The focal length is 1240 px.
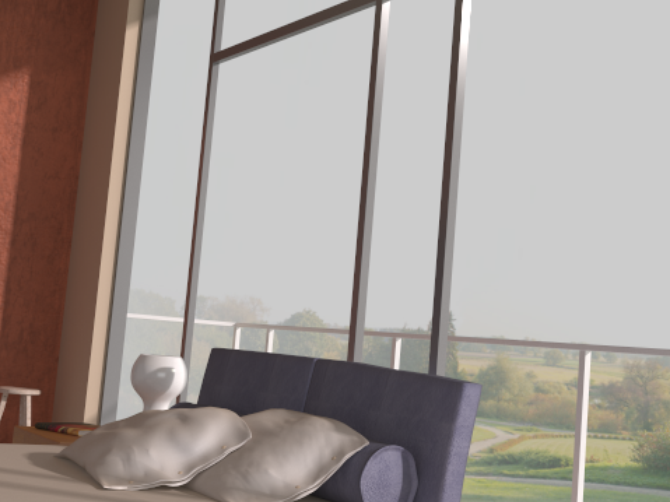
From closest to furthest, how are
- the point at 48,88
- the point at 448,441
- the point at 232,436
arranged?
the point at 448,441 → the point at 232,436 → the point at 48,88

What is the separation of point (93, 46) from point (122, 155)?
0.93 meters

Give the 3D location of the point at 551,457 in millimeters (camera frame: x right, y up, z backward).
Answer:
(3986, -3793, -23007)

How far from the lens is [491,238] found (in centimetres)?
2355

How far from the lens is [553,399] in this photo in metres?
23.1

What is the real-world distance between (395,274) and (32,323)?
16.7 meters

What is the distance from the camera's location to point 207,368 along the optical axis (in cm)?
477

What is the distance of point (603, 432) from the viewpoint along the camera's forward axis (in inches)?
901

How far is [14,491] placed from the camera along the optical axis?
127 inches

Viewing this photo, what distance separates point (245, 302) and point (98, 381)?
56.7 feet

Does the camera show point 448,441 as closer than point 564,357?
Yes

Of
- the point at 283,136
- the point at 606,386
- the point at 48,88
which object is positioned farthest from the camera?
the point at 283,136

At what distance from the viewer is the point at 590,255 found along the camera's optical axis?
2320 cm

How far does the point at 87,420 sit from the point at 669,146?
18.1 metres

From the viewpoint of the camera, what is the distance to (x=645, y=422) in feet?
74.7

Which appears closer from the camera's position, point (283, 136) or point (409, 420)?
point (409, 420)

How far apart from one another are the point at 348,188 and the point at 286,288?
230 centimetres

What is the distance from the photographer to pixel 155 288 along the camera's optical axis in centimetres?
2460

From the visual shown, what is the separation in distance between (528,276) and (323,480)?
2035 centimetres

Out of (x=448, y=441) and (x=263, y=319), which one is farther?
(x=263, y=319)

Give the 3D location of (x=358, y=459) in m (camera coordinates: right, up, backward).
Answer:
(0.06, -0.56, -3.37)

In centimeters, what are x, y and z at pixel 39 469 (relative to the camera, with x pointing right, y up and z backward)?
(-88, -65, -375)

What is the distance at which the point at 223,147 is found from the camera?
970 inches
